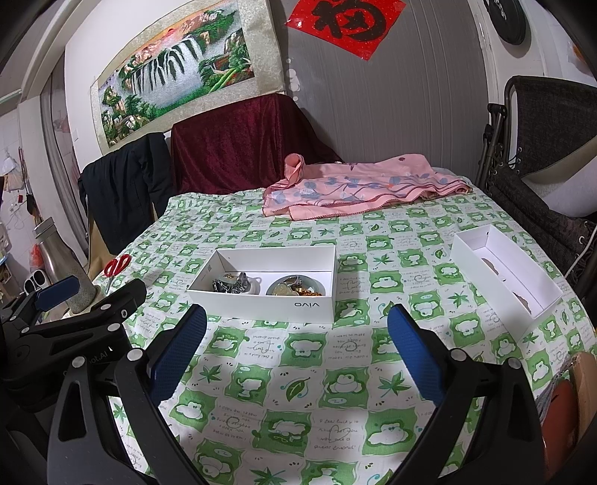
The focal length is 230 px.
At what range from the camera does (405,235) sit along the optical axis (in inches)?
14.44

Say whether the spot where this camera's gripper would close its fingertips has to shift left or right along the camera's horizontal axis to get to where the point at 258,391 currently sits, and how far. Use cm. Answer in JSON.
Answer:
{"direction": "left", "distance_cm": 3.8}

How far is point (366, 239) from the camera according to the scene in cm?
37.7

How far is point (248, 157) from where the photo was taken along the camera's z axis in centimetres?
64.9

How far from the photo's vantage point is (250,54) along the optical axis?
591 mm

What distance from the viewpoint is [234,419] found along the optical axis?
16.3 centimetres

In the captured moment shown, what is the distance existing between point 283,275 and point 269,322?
3.42 inches

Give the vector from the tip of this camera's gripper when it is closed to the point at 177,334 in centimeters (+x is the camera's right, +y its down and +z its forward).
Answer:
(-4.5, -0.3, -5.7)

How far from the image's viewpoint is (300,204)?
1.611 ft

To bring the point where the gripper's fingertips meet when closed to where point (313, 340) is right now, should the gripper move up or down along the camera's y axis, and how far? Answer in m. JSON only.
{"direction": "down", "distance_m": 0.068}

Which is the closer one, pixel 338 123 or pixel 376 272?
pixel 376 272

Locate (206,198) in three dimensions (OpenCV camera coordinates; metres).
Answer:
(-0.291, -0.148, 0.700)

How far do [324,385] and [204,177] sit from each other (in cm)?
70.7

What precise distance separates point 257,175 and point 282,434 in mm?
648

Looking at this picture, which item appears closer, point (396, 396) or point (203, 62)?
point (396, 396)

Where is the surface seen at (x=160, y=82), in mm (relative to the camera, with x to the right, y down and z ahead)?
(-599, -713, 691)

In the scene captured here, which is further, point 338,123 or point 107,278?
point 338,123

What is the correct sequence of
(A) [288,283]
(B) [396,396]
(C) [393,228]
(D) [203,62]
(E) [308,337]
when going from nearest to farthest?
(B) [396,396]
(E) [308,337]
(A) [288,283]
(C) [393,228]
(D) [203,62]

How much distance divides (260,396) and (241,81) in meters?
0.899

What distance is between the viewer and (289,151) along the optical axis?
0.627 metres

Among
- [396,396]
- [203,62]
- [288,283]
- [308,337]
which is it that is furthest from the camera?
[203,62]

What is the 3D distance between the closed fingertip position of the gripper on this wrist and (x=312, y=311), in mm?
122

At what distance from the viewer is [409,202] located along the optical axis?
1.528 feet

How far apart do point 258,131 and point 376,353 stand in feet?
2.031

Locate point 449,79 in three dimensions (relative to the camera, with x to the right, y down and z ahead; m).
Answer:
(0.550, -0.592, 0.524)

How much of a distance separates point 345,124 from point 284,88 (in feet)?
0.835

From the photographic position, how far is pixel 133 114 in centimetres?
79.8
